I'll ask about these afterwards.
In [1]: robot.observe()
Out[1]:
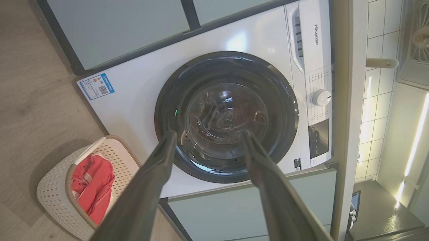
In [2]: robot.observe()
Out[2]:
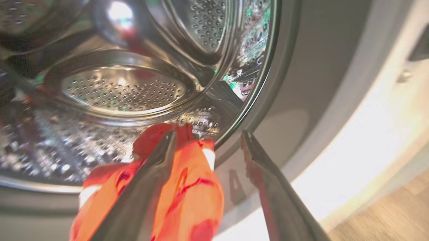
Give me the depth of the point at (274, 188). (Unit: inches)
2.6 inches
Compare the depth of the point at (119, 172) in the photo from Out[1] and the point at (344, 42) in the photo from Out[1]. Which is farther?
the point at (119, 172) in the photo from Out[1]
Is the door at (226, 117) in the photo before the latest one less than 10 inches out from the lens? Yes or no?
no
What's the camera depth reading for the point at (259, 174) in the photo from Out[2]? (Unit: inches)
3.0 inches
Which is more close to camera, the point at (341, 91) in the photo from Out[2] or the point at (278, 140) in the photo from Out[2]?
the point at (341, 91) in the photo from Out[2]
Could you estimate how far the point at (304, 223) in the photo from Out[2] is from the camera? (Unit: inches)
2.0 inches
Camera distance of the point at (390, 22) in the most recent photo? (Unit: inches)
2.8 inches
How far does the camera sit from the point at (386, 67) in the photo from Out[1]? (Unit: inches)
21.2 inches
